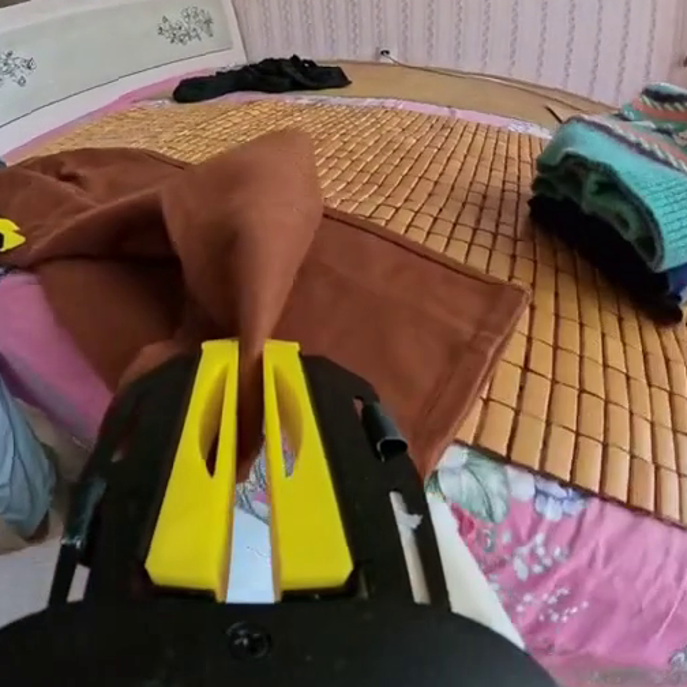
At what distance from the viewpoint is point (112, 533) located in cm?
5.5

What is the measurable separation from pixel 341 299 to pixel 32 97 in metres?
1.507

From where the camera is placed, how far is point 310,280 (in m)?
0.358

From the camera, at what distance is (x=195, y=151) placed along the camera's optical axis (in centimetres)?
67.0

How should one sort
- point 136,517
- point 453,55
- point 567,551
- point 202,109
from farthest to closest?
point 453,55 → point 202,109 → point 567,551 → point 136,517

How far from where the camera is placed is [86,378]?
0.989ft

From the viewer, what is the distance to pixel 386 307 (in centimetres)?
33.8

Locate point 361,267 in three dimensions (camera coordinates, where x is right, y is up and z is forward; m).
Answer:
(0.019, 0.073, 0.374)

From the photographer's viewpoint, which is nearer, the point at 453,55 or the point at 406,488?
the point at 406,488

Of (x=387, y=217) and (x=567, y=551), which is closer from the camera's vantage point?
(x=567, y=551)

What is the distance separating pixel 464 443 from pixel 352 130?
2.319 feet

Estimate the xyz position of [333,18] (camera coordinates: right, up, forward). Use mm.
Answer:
(46, 1675, 1593)

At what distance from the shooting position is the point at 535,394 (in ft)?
0.919

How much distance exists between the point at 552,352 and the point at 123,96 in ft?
5.888

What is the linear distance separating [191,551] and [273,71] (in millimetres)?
1482

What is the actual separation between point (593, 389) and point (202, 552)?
0.323 m

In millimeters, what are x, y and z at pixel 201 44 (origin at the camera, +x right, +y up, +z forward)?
(-648, 1566, 1540)

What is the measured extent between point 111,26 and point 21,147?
0.697 metres

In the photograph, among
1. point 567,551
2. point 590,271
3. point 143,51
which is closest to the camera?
point 567,551

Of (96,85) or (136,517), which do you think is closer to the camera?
(136,517)

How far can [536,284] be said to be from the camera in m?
0.376

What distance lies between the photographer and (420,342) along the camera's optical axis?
0.310 meters

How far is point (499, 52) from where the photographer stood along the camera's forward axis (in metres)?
1.466
